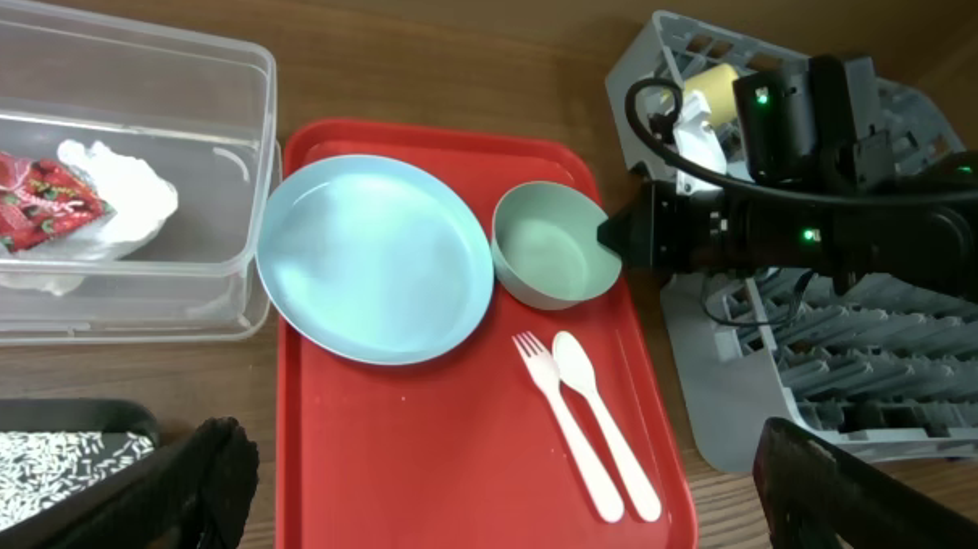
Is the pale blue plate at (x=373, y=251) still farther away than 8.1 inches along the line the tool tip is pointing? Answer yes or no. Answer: Yes
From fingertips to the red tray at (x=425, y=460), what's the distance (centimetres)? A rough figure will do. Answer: That's about 30 centimetres.
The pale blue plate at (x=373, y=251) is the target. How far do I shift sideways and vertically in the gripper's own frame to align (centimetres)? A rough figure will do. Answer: The gripper should go 11 centimetres left and 11 centimetres down.
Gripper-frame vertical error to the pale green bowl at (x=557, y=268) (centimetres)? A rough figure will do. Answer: For the arm to point straight at the pale green bowl at (x=557, y=268), its up/down shift in the gripper's own frame is 15 centimetres down.
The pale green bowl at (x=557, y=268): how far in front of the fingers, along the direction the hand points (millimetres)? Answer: 358 millimetres from the fingertips.
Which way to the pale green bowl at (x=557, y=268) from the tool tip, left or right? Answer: Right.
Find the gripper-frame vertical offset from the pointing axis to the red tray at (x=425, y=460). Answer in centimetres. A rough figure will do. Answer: The gripper's vertical error to the red tray at (x=425, y=460), expressed in its own frame, is 22 centimetres down.
